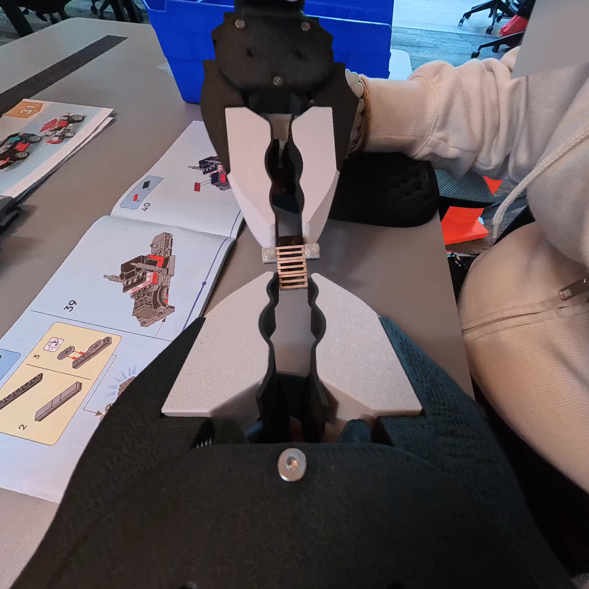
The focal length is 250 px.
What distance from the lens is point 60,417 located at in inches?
5.84

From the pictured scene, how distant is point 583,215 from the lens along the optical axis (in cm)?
14.9

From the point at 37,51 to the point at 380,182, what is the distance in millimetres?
671

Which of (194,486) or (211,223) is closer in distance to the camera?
(194,486)

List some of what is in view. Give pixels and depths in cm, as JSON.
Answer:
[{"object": "blue bin", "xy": [351, 48], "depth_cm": 26.9}, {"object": "open instruction booklet", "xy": [127, 271], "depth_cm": 20.5}, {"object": "small lego sub-assembly", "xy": [291, 266], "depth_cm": 13.8}, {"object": "black padded pouch", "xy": [382, 191], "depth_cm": 24.0}]

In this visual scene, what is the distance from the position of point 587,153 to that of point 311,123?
0.547ft

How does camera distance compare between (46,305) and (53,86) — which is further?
(53,86)

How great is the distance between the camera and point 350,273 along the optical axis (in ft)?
0.697

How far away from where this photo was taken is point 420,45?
2.617 metres

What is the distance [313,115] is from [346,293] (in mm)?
119

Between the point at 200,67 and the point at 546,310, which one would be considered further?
the point at 200,67

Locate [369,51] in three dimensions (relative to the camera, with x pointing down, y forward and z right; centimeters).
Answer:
(-26.4, 26.9, 8.1)

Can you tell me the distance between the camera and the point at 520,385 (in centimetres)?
20.1

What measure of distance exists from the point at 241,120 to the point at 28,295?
207 mm

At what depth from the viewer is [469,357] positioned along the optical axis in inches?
9.34

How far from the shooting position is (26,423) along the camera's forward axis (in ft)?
0.480

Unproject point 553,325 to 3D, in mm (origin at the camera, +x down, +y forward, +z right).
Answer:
(24, 194, 204)

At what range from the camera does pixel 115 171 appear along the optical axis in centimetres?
27.5
